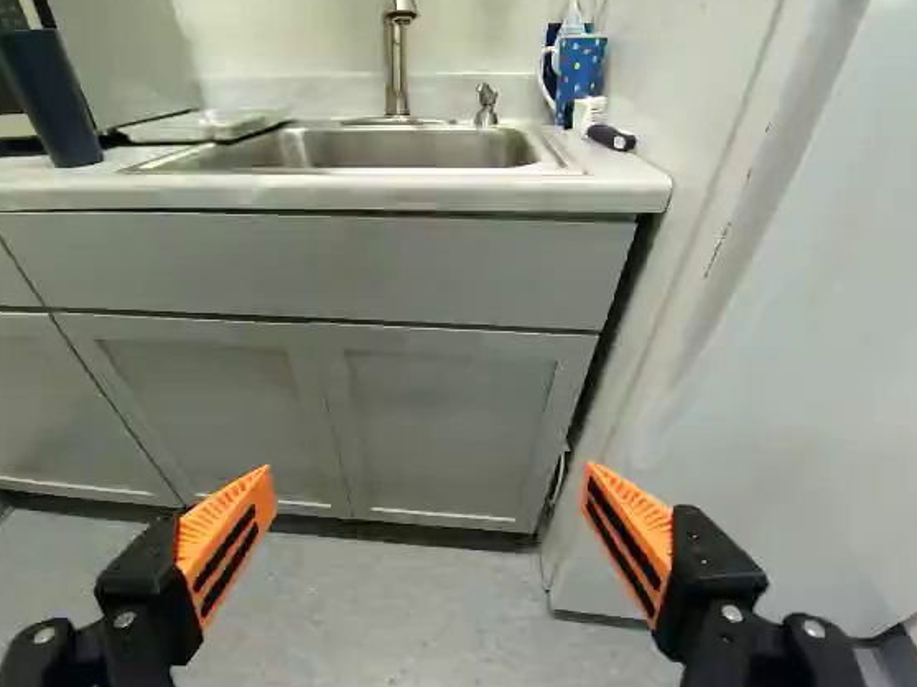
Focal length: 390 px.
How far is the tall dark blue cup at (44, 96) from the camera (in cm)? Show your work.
True span ≈ 7.9 cm
Opposite edges: (23, 108), (76, 81)
Span in pixels = √((76 - 23)² + (108 - 81)²) = 59 px
Depth = focal length × true span / span in pixels = 390 × 7.9 / 59 = 52.2 cm
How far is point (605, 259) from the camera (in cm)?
50.0
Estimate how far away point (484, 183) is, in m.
0.470
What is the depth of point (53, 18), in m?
0.552
